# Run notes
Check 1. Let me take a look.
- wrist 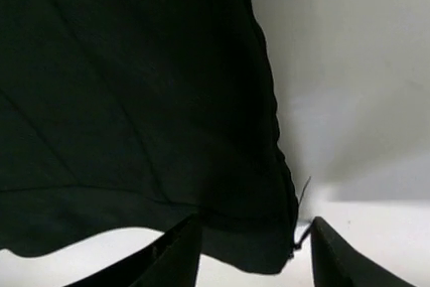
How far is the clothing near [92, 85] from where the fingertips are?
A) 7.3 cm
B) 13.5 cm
A)
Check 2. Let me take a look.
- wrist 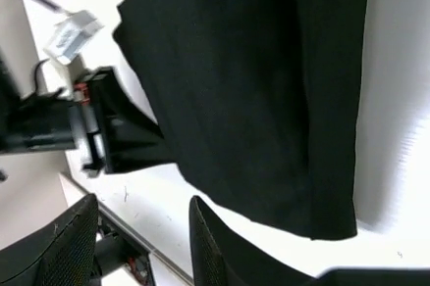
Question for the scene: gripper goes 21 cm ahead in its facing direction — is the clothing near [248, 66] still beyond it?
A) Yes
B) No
B)
